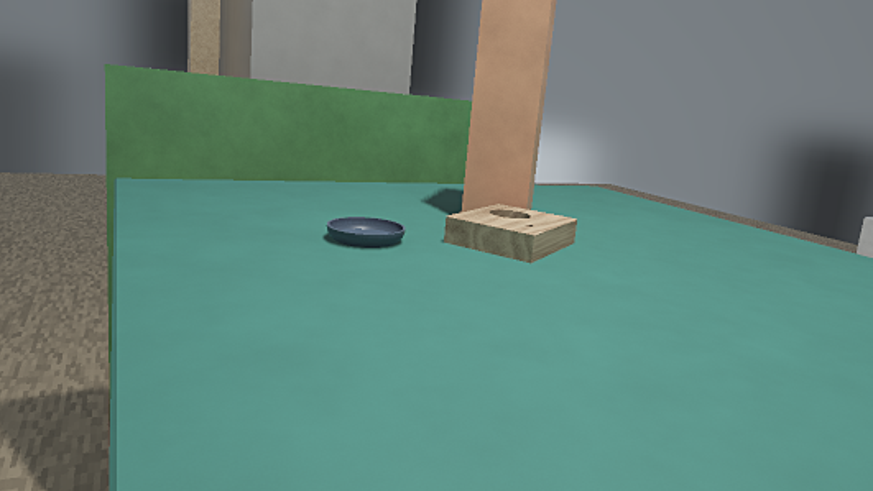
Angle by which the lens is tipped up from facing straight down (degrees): 76
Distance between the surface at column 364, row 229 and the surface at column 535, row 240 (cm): 15.1
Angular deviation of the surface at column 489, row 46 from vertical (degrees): 0
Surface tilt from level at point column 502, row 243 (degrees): 90
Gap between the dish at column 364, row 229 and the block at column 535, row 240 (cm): 3.4
